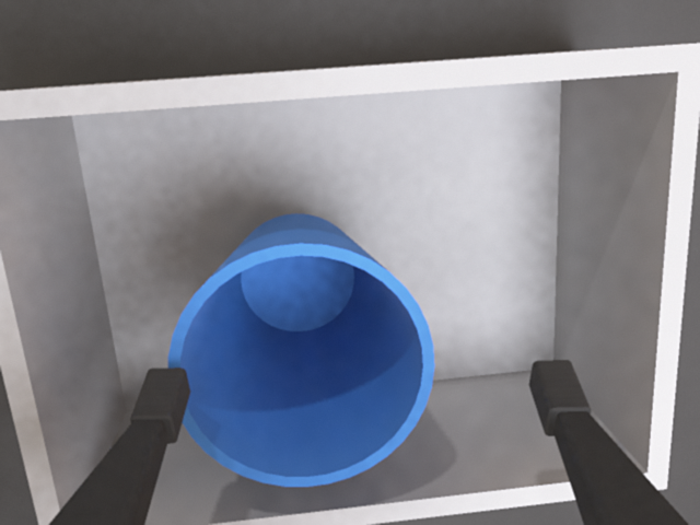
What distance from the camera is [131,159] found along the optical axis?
226mm

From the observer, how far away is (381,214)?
0.786ft

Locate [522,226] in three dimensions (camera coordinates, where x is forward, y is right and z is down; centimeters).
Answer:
(24.6, 6.5, -1.3)

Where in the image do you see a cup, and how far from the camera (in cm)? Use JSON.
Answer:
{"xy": [302, 357], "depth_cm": 22.9}

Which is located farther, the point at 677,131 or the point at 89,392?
the point at 89,392

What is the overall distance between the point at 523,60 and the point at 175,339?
10.8 cm

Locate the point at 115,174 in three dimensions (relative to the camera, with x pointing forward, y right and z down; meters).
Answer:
(0.227, -0.081, -0.031)

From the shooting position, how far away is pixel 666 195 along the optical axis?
0.565 ft

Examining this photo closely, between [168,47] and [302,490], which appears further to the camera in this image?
[168,47]

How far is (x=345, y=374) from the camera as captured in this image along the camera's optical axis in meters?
0.212

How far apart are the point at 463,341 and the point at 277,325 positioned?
0.073 meters

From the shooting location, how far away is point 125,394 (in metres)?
0.250

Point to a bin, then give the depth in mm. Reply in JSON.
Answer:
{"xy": [417, 185], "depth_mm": 238}

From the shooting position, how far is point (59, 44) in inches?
8.50

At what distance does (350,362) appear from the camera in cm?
21.5

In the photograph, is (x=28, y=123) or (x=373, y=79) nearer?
(x=373, y=79)

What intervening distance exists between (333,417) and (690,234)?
0.162m

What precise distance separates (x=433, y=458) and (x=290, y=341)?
0.066m

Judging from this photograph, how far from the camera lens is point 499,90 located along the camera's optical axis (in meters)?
0.231
